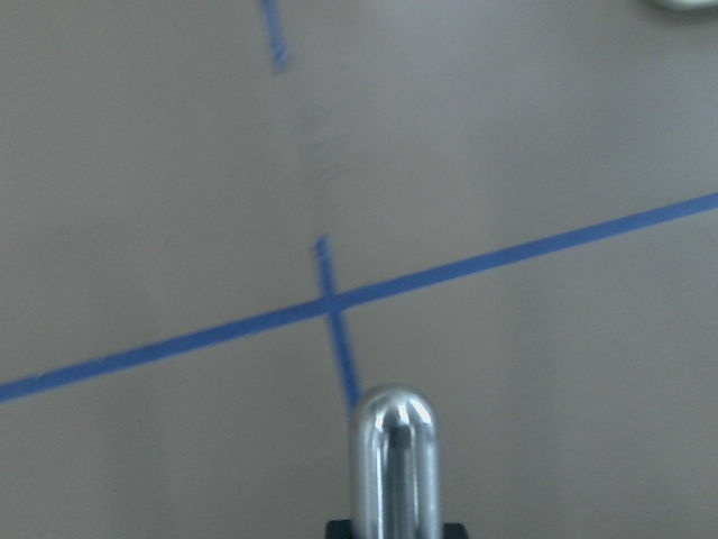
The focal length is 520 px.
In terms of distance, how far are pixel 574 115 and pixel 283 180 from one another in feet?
0.620

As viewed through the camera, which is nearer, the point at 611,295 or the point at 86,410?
the point at 86,410

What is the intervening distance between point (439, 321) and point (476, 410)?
55 millimetres

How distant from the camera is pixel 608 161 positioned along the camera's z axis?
0.330 m

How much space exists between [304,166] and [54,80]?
0.153 m

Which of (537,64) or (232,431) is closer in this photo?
(232,431)

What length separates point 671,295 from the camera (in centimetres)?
32.8

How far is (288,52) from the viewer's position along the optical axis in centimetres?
31.8

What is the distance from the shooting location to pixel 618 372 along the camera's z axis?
0.318m

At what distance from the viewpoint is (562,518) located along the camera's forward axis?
30.2 centimetres

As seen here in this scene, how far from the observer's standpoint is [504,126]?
0.326 m

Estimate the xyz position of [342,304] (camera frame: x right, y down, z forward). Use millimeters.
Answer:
(-10, 19, 304)

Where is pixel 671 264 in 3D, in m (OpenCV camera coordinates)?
(0.197, -0.005, 0.330)

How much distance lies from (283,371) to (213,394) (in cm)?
4.0

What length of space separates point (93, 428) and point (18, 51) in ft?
0.727

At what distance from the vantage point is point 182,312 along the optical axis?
295 millimetres

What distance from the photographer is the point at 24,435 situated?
0.280 metres

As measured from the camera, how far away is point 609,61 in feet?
1.112

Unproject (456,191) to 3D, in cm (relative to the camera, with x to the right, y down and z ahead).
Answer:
(5.9, -4.9, 31.8)
